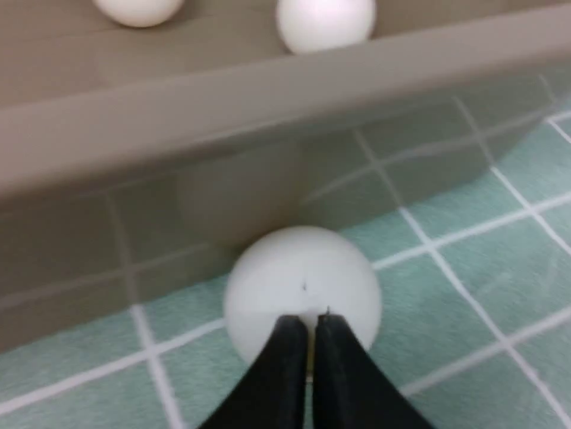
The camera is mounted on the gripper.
the surface at (420, 123) camera distance ... 12 cm
depth to the surface at (141, 96) ... 7 cm
distance from camera to the surface at (16, 263) ... 9 cm
less depth (the surface at (151, 95) vs the surface at (420, 205)) ... the surface at (151, 95)
the surface at (183, 389) range from camera ... 14 cm
the surface at (151, 95) distance from the surface at (420, 123) ... 7 cm
distance from camera to the surface at (379, 63) ... 8 cm
the surface at (420, 205) / the surface at (379, 63) distance ... 12 cm
